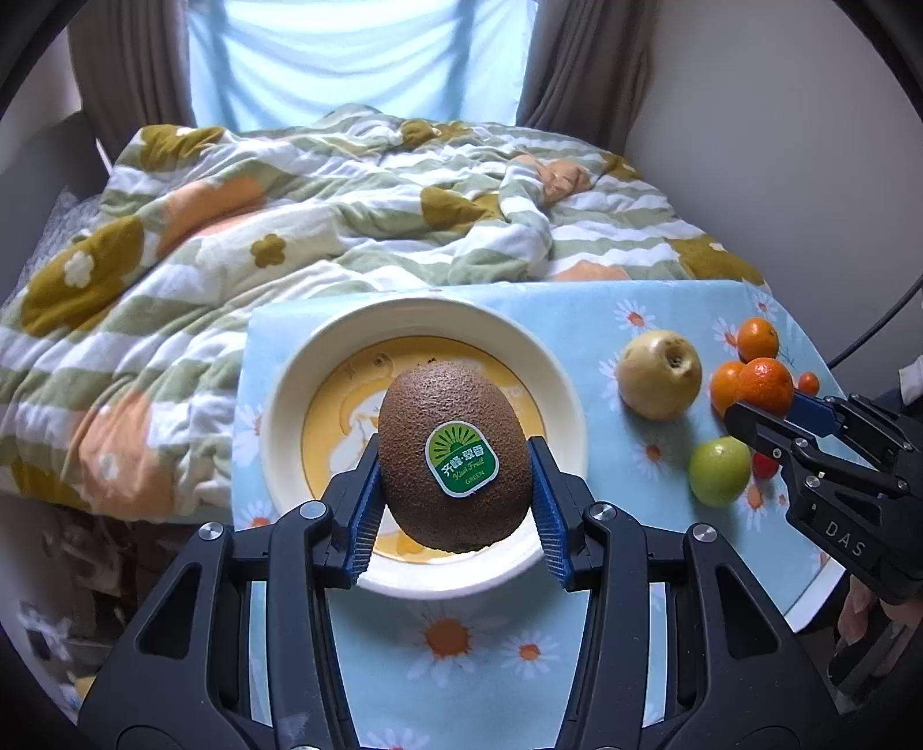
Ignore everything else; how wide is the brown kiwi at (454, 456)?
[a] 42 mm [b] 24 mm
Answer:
[a]
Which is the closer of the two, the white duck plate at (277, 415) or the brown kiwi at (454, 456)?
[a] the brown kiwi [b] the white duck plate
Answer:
[a]
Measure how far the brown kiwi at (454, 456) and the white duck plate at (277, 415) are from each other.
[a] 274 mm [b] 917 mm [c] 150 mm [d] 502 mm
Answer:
[c]
